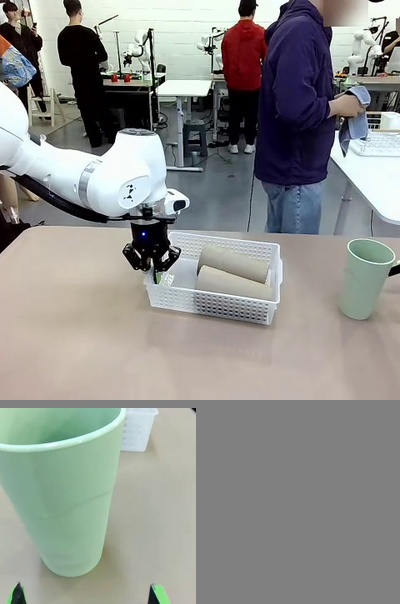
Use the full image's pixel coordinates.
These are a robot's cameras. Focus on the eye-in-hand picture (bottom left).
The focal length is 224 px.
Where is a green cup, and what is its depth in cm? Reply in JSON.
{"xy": [61, 479], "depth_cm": 10.7}
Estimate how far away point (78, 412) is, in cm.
14.8
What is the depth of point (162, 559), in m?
0.229
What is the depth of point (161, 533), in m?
0.249
